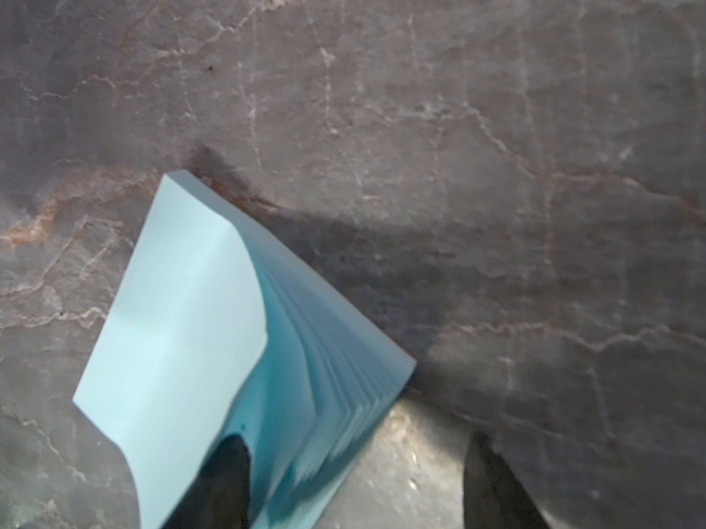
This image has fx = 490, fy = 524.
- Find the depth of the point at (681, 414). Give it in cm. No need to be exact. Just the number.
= 10
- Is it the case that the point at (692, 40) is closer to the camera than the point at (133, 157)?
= yes
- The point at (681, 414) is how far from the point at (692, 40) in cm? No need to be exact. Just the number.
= 6
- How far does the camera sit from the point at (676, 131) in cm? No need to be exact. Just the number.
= 9
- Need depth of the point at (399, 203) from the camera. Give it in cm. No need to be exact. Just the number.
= 11
